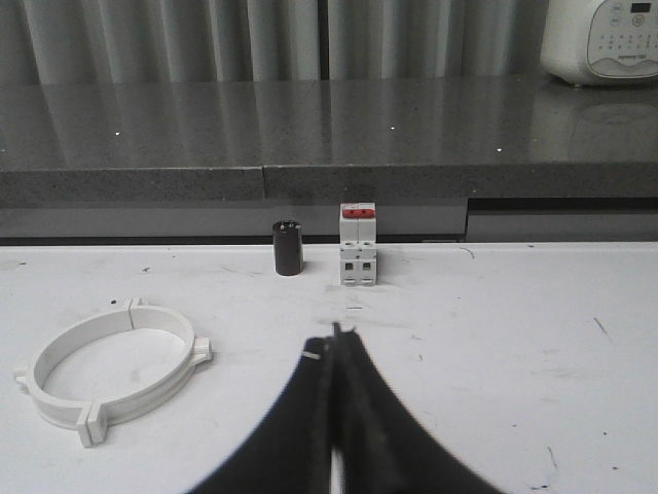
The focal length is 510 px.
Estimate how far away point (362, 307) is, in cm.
47.3
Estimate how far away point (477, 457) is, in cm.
31.8
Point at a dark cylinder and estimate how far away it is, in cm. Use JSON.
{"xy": [286, 232], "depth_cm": 51.4}
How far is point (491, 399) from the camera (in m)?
0.361
